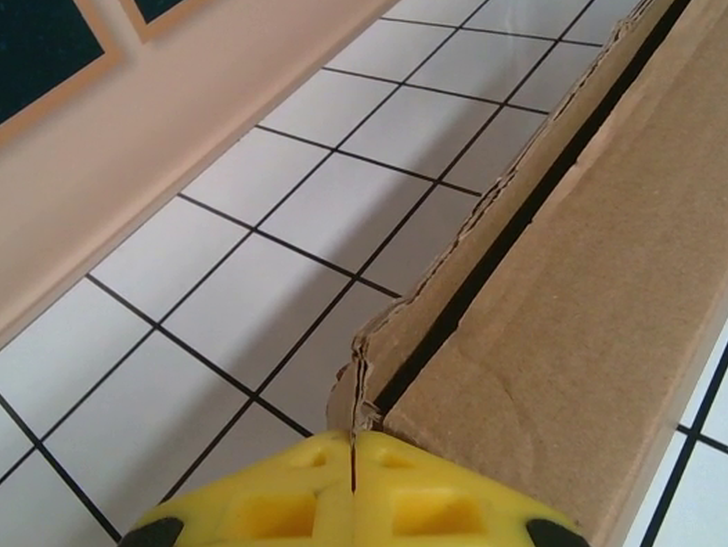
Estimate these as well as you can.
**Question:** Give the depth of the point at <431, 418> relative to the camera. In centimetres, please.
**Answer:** 11.5

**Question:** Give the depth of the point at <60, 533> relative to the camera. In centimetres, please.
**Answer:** 29.0

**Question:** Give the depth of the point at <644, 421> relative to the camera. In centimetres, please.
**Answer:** 10.9

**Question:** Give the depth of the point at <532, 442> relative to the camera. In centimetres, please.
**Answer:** 10.9

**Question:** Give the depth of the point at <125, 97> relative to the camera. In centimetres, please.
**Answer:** 43.6

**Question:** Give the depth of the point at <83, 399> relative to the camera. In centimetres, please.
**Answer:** 34.3

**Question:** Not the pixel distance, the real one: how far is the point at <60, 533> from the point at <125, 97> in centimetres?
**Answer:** 32.2

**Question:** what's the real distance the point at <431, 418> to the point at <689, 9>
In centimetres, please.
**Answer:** 17.4

